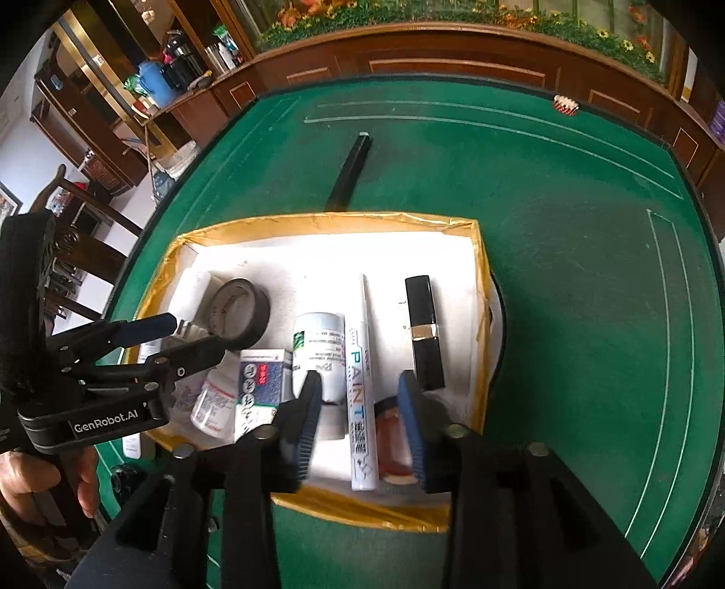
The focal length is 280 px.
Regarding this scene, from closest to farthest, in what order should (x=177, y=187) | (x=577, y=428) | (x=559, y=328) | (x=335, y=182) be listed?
(x=577, y=428)
(x=559, y=328)
(x=335, y=182)
(x=177, y=187)

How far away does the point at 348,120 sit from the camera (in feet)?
1.048

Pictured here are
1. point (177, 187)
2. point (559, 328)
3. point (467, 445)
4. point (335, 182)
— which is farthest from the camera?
point (177, 187)

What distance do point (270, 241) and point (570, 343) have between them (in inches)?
9.71

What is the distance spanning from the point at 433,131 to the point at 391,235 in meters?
0.172

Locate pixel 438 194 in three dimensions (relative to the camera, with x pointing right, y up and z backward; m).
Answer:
(0.067, 0.089, -0.229)

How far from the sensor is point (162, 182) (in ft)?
4.886

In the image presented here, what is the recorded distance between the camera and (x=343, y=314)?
195 mm

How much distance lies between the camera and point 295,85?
16.74 inches

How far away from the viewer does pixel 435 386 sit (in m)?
0.148

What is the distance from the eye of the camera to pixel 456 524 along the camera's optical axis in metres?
0.043

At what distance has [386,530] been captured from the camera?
131 mm

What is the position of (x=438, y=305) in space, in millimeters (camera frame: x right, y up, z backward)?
(50, -7, -179)

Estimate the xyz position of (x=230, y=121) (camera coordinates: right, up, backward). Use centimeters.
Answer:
(-25.7, 34.1, -42.3)

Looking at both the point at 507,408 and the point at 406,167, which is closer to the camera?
the point at 507,408

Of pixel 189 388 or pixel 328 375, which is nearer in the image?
pixel 328 375

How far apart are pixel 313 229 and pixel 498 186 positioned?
0.552 feet

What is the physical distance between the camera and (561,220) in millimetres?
189

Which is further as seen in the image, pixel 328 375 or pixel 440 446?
pixel 328 375

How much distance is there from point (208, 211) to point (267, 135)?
15.4 cm

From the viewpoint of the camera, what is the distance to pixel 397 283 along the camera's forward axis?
0.636ft

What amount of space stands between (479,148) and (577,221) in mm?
125

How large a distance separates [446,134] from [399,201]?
117 mm
